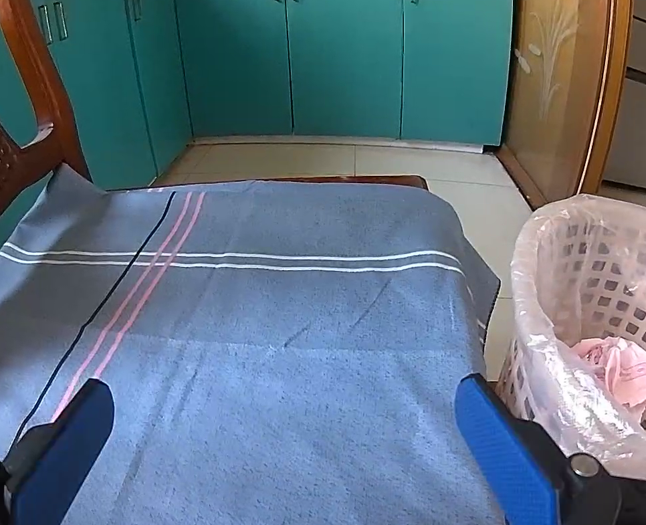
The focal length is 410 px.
- Looking at this photo, is the surface at (410, 400) or the surface at (457, 109) farther from where the picture was taken?
- The surface at (457, 109)
- Which is at a greater distance from the camera, the surface at (547, 445) or the surface at (208, 119)?
- The surface at (208, 119)
- How far into the scene is the surface at (179, 159), counting from the camera?
- 1.53 metres
